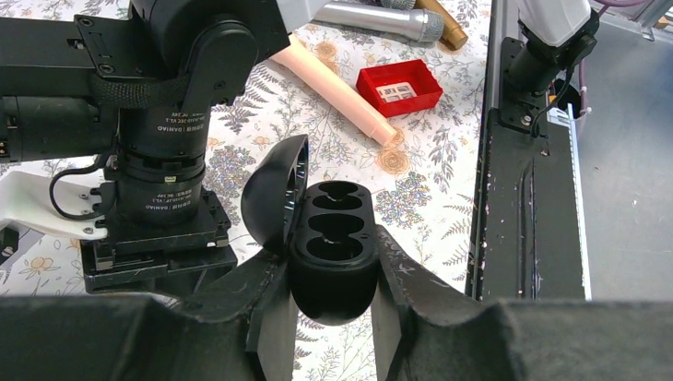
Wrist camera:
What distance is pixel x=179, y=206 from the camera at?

27.4 centimetres

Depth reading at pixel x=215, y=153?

45.8 centimetres

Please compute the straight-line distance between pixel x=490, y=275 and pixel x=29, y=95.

42.6 centimetres

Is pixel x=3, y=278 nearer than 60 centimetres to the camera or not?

yep

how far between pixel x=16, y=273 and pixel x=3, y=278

1.0 centimetres

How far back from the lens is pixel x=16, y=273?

36.1 centimetres

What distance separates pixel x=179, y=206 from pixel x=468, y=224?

32.8 centimetres

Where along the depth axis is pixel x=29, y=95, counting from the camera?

18.8 centimetres

